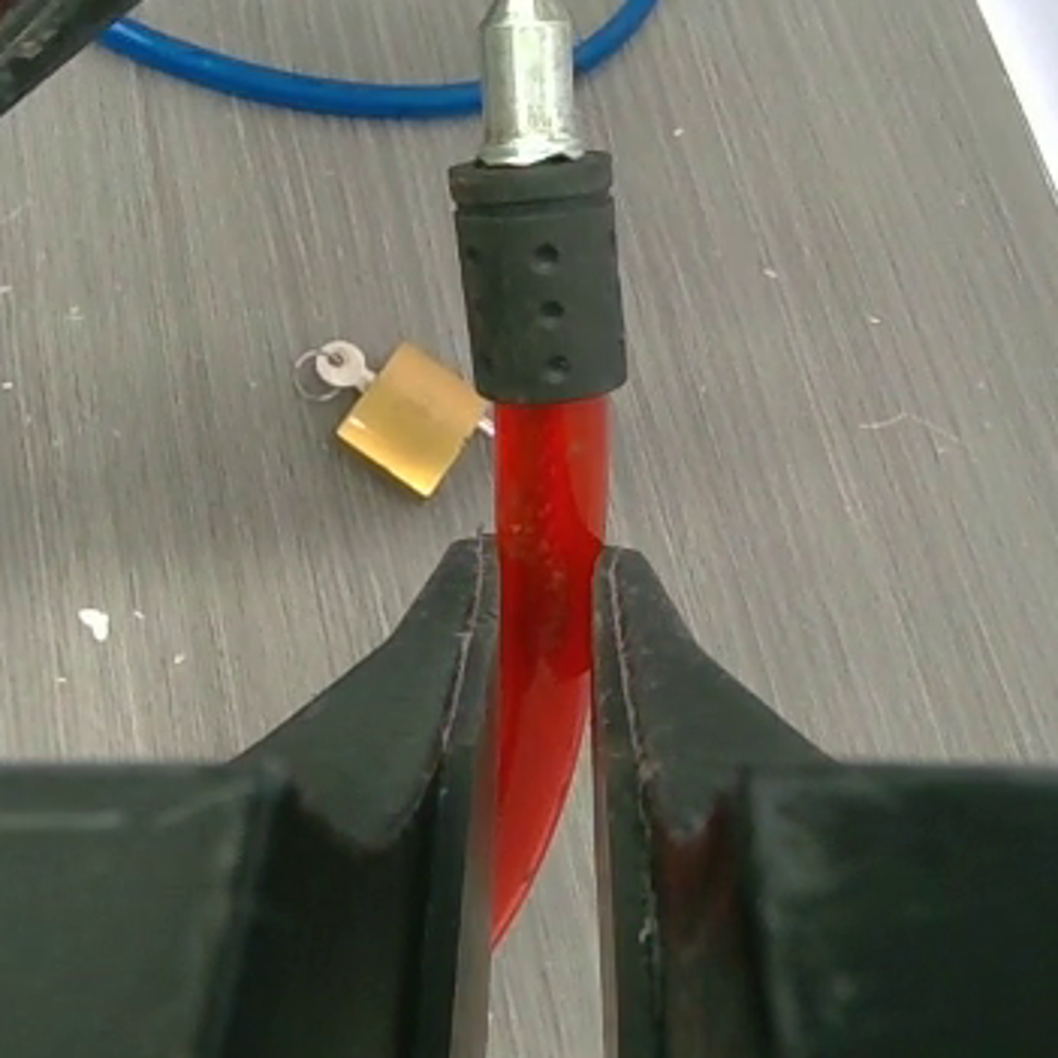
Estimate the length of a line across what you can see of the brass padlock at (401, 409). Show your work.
Real span ≈ 6.1 cm
Endpoints: (320, 351), (460, 451)
Apparent span = √((460 - 320)² + (451 - 351)²) = 172 px
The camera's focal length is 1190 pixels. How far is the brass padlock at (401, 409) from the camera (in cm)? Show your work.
Distance from the camera = focal length × real span / apparent span = 1190 × 6.1 / 172 = 42.2 cm
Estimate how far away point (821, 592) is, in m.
0.480
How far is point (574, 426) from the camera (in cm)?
13.0
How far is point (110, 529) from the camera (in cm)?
37.4
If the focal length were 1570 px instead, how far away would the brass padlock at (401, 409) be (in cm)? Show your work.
Distance from the camera = focal length × real span / apparent span = 1570 × 6.1 / 172 = 55.7 cm
